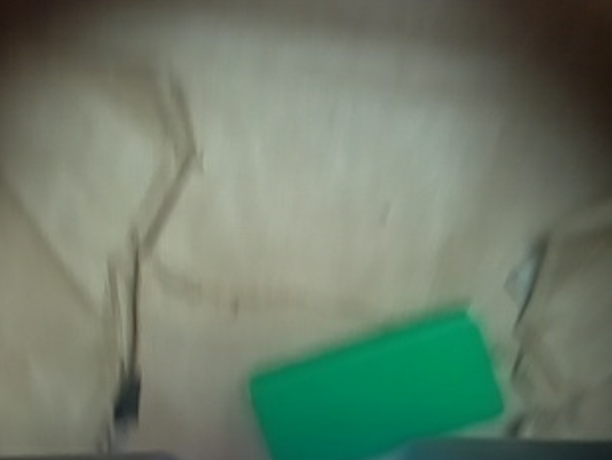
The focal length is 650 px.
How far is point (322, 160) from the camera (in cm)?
17.6
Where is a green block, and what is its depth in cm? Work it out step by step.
Pixel: (368, 395)
Edges: (261, 432), (490, 358)
Span in the image = sqrt((490 - 261)^2 + (432 - 358)^2) = 241 px
Physical span: about 6.1 cm
Depth = focal length * physical span / span in the image = 650 * 6.1 / 241 = 16.5 cm
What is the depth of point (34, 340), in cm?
17.8
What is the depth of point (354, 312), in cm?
17.5
